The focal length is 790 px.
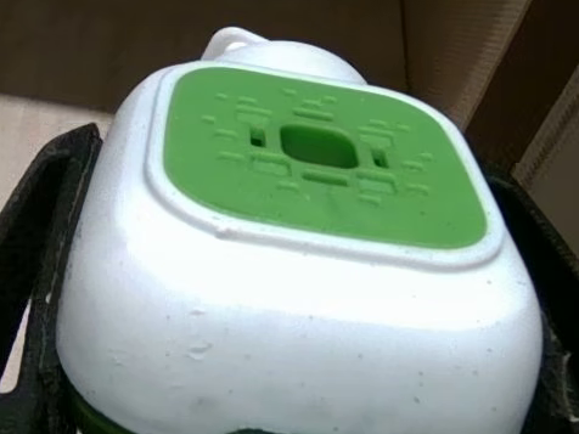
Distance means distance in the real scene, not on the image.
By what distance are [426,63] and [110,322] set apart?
188mm

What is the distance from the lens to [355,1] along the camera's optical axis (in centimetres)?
28.3

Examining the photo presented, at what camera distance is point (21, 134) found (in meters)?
0.206

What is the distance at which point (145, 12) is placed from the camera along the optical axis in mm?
253

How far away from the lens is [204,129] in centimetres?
8.5

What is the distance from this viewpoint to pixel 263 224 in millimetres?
76

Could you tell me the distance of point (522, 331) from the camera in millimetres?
80

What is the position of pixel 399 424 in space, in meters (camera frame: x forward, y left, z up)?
(0.075, -0.010, -0.019)

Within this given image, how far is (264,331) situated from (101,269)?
0.017 m

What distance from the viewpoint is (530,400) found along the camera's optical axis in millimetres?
83

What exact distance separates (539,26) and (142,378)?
136mm

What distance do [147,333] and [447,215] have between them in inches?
1.33

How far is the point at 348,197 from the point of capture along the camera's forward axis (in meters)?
0.082

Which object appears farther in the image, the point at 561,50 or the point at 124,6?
the point at 124,6

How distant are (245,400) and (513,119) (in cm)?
14.2

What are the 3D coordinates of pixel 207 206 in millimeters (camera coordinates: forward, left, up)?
(75, 8, 1)

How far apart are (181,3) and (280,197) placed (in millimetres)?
198

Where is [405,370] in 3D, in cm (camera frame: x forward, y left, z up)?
(7.4, -1.0, -1.4)

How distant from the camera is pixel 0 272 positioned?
8.8cm
